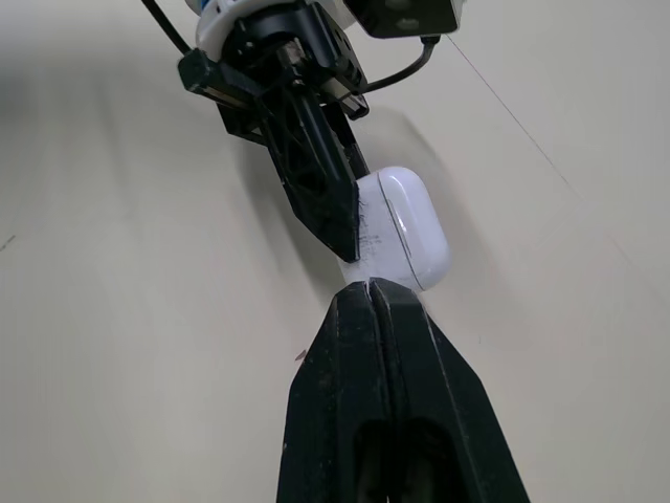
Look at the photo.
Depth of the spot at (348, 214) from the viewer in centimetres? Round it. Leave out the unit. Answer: 15
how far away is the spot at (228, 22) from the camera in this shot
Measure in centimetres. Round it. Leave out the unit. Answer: 15
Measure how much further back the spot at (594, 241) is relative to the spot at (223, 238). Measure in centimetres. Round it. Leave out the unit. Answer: 6
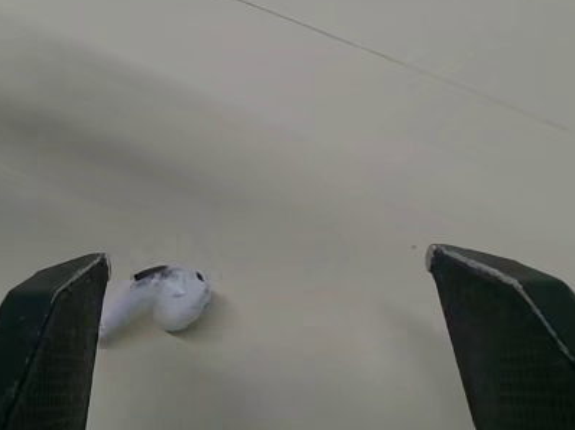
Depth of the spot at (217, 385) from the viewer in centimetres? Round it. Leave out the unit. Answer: 12
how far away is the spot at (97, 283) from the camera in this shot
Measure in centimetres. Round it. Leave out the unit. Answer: 9
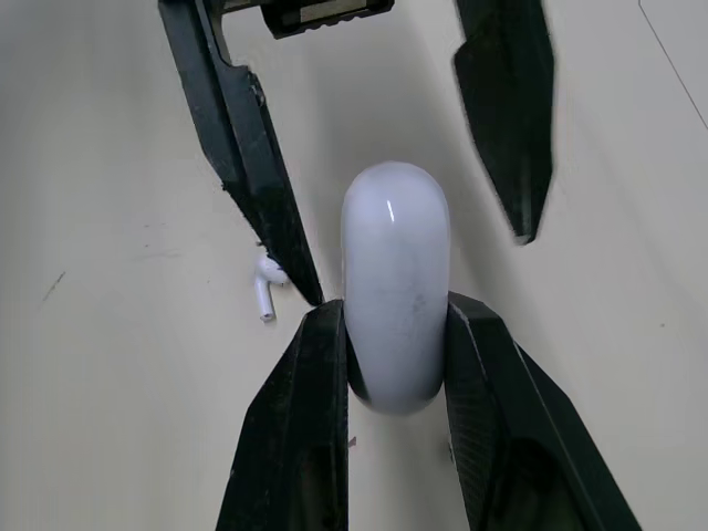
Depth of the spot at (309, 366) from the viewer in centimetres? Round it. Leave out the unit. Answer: 7
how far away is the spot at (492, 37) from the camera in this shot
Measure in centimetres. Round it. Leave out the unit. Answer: 10
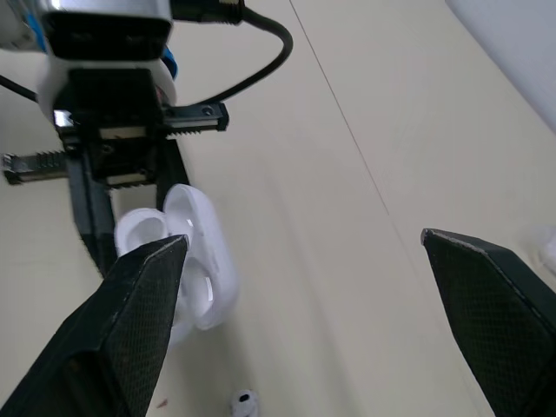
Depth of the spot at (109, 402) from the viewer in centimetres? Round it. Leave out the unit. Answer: 6
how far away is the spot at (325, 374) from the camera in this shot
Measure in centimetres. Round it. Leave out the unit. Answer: 25
